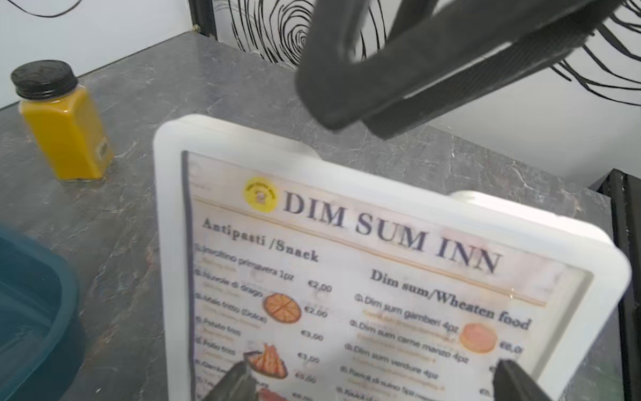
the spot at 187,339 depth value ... 0.17 meters
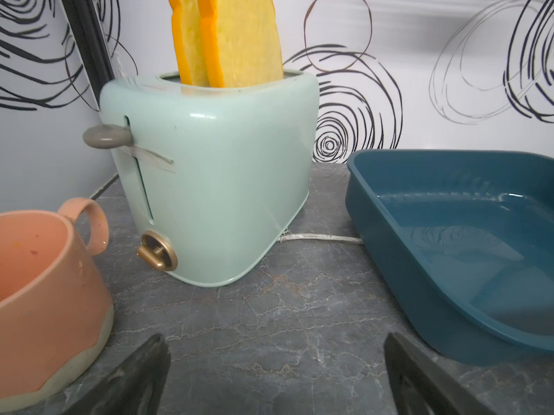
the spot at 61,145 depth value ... 0.35 meters
